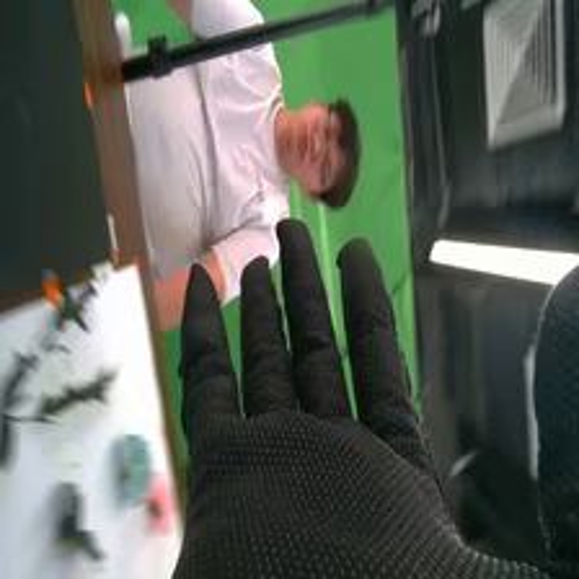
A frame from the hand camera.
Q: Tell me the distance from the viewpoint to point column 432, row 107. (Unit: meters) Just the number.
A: 2.44
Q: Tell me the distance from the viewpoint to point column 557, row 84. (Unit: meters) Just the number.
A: 1.65
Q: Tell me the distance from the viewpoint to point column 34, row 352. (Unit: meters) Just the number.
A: 0.22
